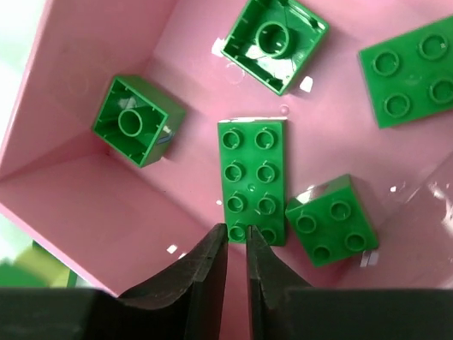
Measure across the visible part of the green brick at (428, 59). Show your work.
Actual size ≈ 3.1 cm
Edges: (419, 28), (444, 110)
Size in the image = √((444 - 419)² + (110 - 28)²) = 86 px
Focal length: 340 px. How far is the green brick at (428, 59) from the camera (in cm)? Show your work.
Depth = focal length · actual size / size in the image = 340 · 3.1 / 86 = 12.3 cm
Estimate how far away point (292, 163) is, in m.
0.163
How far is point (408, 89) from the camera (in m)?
0.128
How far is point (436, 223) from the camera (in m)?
0.118
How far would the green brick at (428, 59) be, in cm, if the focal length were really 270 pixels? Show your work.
Depth = focal length · actual size / size in the image = 270 · 3.1 / 86 = 9.7 cm
